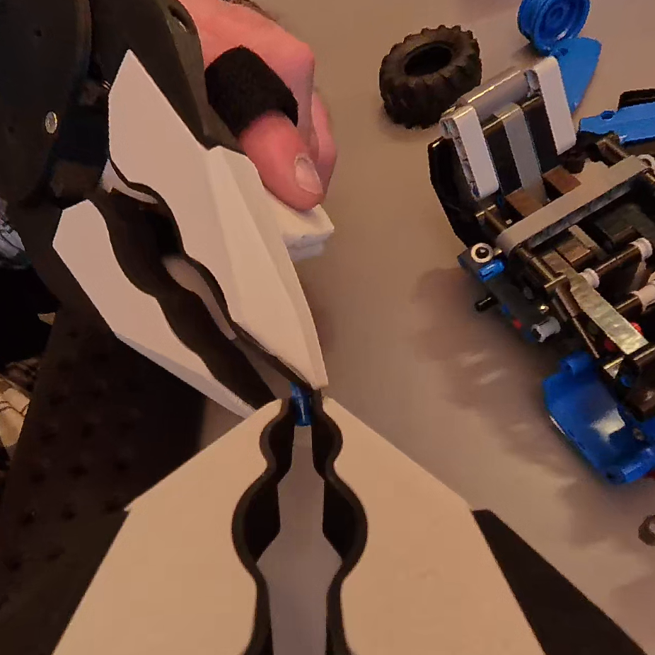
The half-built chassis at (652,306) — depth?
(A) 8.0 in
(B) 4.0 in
(A)
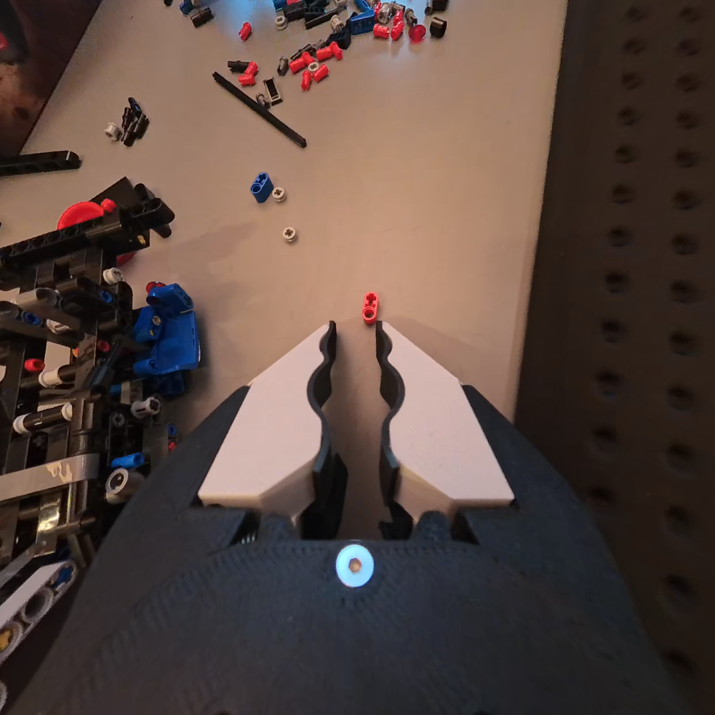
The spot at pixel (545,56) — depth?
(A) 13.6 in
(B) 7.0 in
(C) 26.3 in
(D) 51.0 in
(B)
